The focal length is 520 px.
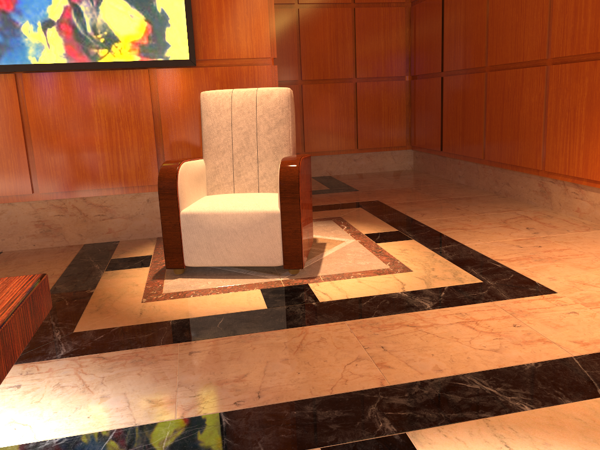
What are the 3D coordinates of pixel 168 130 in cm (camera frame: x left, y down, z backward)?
(87, -49, -343)

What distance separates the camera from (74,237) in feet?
11.4

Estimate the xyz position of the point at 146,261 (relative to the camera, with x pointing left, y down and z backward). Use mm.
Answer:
(900, 336, -3038)

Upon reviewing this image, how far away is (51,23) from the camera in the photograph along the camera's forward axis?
312 centimetres

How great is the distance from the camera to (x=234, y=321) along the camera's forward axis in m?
2.15

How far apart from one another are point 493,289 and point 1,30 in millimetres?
3083

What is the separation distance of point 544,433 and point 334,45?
496 centimetres

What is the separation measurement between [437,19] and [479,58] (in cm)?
91

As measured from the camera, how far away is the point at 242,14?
3390 millimetres

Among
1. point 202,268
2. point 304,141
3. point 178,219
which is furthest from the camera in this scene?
point 304,141

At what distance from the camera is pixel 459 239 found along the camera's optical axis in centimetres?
319

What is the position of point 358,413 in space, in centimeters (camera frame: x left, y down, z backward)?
(-17, 60, -149)

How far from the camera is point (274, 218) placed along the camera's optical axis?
2613 millimetres

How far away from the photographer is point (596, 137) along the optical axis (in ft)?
10.8

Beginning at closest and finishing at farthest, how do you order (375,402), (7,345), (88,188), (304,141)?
(7,345) → (375,402) → (88,188) → (304,141)

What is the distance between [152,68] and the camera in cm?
336

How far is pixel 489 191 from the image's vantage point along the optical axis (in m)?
4.66

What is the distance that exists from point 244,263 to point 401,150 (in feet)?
12.8

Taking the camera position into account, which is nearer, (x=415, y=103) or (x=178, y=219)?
(x=178, y=219)

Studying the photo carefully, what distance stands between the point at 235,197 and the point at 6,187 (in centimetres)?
159

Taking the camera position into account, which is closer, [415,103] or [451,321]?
[451,321]

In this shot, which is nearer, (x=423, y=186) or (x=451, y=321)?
(x=451, y=321)

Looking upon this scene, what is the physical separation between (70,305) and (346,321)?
4.24 ft
